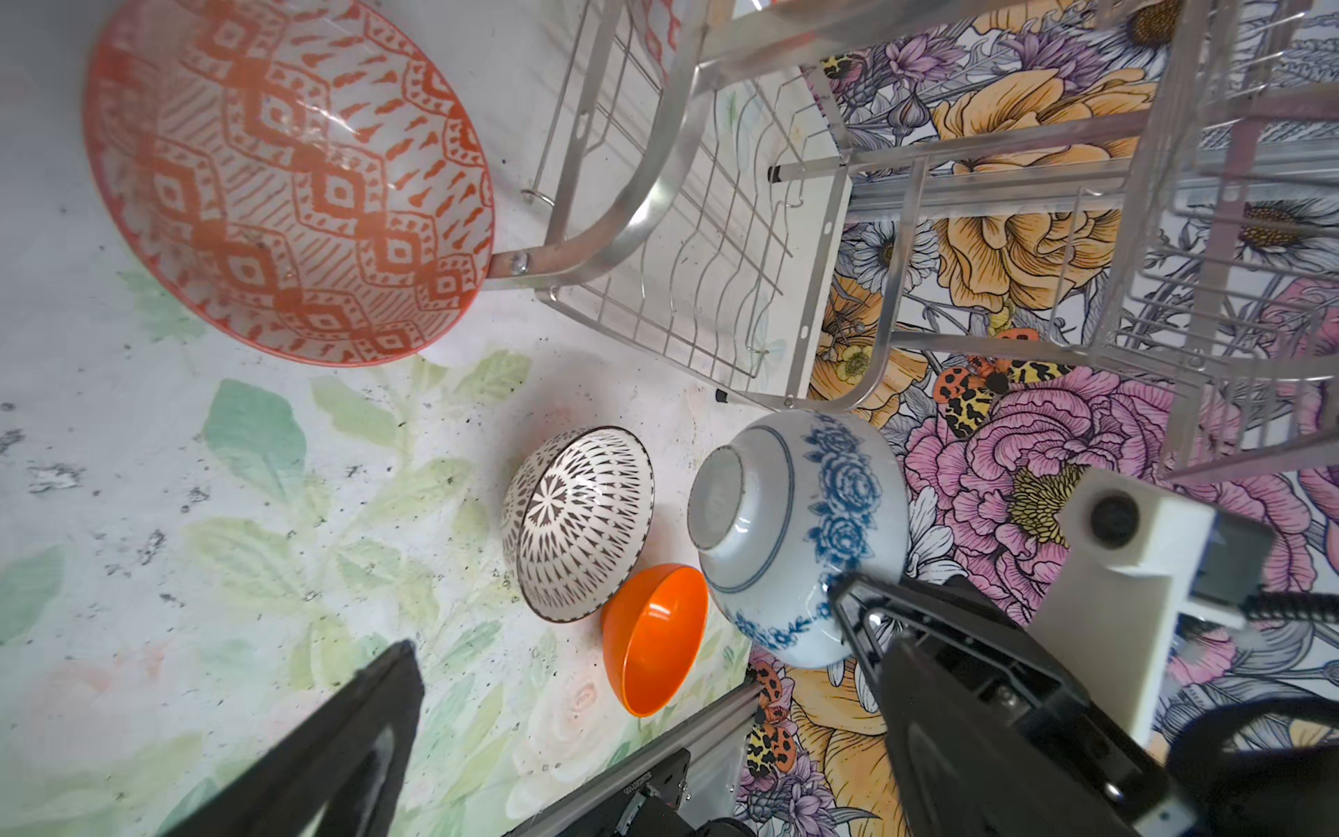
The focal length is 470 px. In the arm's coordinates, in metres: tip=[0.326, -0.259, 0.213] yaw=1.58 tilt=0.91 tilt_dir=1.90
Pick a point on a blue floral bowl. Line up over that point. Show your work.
Blue floral bowl: at (797, 536)
Going straight down, the gripper lands at: (308, 458)
Gap right in the picture ≈ 0.110 m
Gap up in the picture ≈ -0.020 m
Picture right, in the arm's axes = (cos(yaw), sin(yaw)) = (cos(1.58), sin(1.58)) = (-0.009, 1.000)
Picture up, in the arm's axes = (-sin(yaw), cos(yaw)) = (-1.000, -0.009)
Move = gap right * picture right + gap up * picture up = 0.110 * (-0.009, 1.000) + (-0.020) * (-1.000, -0.009) = (0.019, 0.110) m
Goal = tip + move = (0.326, -0.259) + (0.019, 0.110) = (0.345, -0.149) m
Length of the move = sqrt(0.019^2 + 0.110^2) = 0.112 m
Lined up already (within 0.02 m)? 0.112 >= 0.02, so no
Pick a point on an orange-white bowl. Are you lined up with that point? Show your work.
Orange-white bowl: at (290, 182)
Going straight down, the gripper lands at: (308, 458)
Gap right in the picture ≈ 0.005 m, after correcting for the viewing angle (in raw pixels, the point is left of the landing spot)
Gap up in the picture ≈ 0.110 m
Picture right, in the arm's axes = (cos(yaw), sin(yaw)) = (cos(1.58), sin(1.58)) = (-0.009, 1.000)
Picture up, in the arm's axes = (-sin(yaw), cos(yaw)) = (-1.000, -0.009)
Move = gap right * picture right + gap up * picture up = 0.005 * (-0.009, 1.000) + 0.110 * (-1.000, -0.009) = (-0.110, 0.004) m
Goal = tip + move = (0.326, -0.259) + (-0.110, 0.004) = (0.216, -0.255) m
Length of the move = sqrt((-0.110)^2 + 0.004^2) = 0.110 m
Lined up (within 0.02 m)? 0.110 >= 0.02, so no
